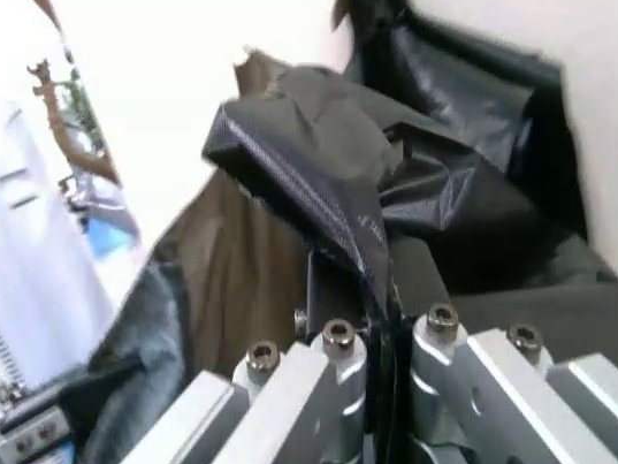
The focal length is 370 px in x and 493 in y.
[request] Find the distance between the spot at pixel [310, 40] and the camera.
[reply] About 423mm
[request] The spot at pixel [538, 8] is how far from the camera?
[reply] About 305mm
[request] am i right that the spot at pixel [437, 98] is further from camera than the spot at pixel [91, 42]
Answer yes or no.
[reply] No
